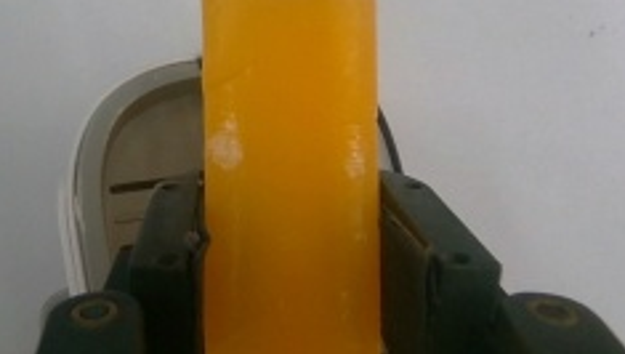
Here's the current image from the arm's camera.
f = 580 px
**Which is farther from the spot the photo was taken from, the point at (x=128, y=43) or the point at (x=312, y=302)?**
The point at (x=128, y=43).

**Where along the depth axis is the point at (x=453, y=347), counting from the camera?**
7.9 centimeters.

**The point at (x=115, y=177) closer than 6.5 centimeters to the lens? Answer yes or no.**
No.

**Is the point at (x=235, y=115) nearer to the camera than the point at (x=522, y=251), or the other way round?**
The point at (x=235, y=115).

